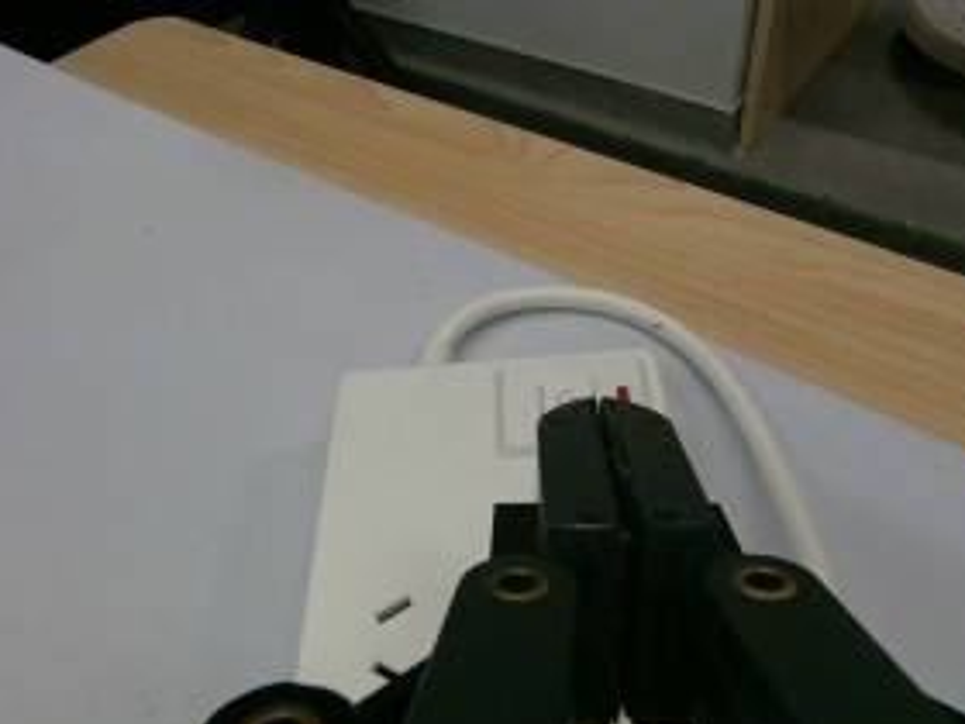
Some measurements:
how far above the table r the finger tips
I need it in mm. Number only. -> 79
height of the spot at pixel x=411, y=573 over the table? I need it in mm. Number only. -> 25
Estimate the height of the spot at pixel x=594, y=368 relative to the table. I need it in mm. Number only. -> 27
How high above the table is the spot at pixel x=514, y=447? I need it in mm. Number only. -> 26
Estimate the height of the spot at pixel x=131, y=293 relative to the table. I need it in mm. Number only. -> 0
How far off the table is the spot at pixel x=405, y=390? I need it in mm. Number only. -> 25
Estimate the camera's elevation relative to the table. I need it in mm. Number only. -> 171
